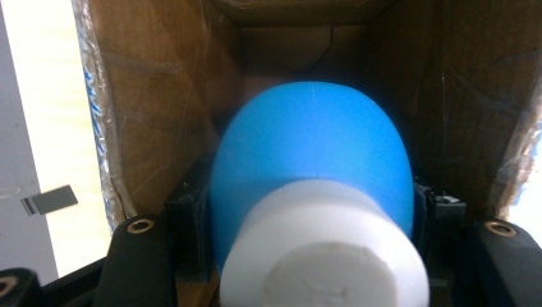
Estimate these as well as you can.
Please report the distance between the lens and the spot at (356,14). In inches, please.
I'd say 6.8 in.
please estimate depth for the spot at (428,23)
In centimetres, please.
Depth: 10.7 cm.
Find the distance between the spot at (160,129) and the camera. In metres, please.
I'd estimate 0.091 m.
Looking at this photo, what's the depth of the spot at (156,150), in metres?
That's 0.089 m.
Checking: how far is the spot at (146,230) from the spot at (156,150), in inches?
1.2 in or so.
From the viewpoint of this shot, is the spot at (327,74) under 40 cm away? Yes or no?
yes
